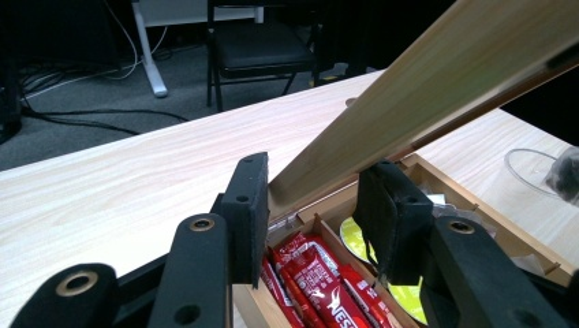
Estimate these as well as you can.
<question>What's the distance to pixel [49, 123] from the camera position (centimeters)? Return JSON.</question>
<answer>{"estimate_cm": 139.5}</answer>
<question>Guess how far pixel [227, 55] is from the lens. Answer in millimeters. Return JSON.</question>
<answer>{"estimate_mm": 1128}</answer>
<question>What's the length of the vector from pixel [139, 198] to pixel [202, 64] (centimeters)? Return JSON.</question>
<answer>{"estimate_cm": 184.1}</answer>
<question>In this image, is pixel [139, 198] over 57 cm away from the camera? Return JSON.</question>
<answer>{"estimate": false}</answer>
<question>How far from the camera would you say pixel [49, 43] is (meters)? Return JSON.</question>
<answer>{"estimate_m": 1.503}</answer>
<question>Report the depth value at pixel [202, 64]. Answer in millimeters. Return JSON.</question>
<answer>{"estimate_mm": 1987}</answer>
